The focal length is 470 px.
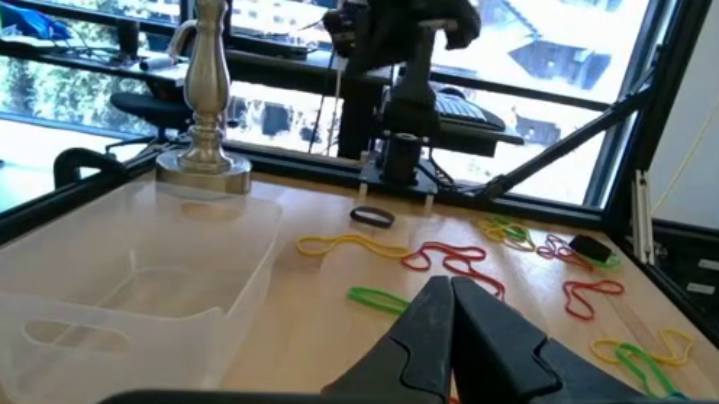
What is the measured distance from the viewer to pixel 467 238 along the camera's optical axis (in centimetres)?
62.9

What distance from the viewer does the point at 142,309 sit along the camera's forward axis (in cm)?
39.3

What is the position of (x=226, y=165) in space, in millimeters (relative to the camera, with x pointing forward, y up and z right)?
(649, 48, -177)

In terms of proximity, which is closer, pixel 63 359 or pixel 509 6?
pixel 63 359

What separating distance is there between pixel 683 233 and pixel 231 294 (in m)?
0.709

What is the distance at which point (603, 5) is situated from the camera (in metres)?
2.246

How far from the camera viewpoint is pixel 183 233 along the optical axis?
20.74 inches

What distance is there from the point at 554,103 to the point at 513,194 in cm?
179.8

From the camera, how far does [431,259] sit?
0.549 m

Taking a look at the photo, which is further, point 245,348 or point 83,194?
point 83,194

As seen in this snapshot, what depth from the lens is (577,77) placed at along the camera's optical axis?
7.690 feet

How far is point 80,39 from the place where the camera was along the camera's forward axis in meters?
2.128

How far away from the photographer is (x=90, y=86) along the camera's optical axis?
308.6 cm

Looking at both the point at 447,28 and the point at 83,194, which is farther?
the point at 83,194

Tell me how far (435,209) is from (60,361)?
525 millimetres

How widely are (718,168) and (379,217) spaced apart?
102.11 inches

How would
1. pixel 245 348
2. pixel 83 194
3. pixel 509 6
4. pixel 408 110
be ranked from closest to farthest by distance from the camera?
pixel 245 348 < pixel 83 194 < pixel 408 110 < pixel 509 6

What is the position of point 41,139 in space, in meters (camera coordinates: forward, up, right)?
(3.306, 0.415, -2.126)

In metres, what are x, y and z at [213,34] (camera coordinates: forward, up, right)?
(0.594, 0.205, -0.177)

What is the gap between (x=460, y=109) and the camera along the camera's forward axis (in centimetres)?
116.0

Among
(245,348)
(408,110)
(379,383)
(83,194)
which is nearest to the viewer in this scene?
(379,383)

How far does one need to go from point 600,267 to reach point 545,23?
202.2 cm

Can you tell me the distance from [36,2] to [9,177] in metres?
1.030
